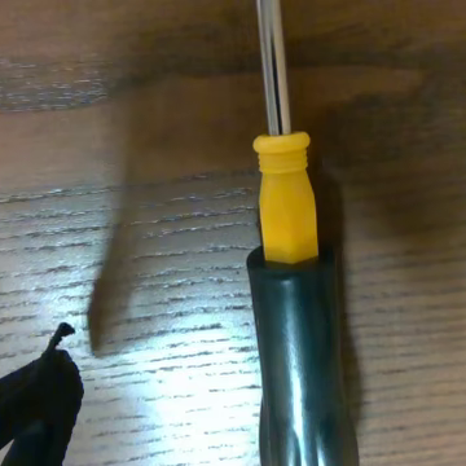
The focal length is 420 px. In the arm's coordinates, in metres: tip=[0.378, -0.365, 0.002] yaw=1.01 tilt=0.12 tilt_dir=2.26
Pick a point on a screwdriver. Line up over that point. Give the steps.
Screwdriver: at (308, 435)
Where the gripper would land: (276, 385)
Error right in the image ≈ 0.007 m
Error up in the image ≈ -0.005 m
Image right, in the arm's axes = (cos(yaw), sin(yaw)) = (cos(1.01), sin(1.01)) = (0.532, 0.847)
Image up, in the arm's axes = (-sin(yaw), cos(yaw)) = (-0.847, 0.532)
Move = error right × image right + error up × image up = 0.007 × (0.532, 0.847) + (-0.005) × (-0.847, 0.532) = (0.008, 0.003) m
New position = tip + move = (0.378, -0.365) + (0.008, 0.003) = (0.386, -0.362) m
Distance to move = √(0.008² + 0.003²) = 0.009 m
Lined up before the move (within 0.02 m)? 0.009 < 0.02, so yes
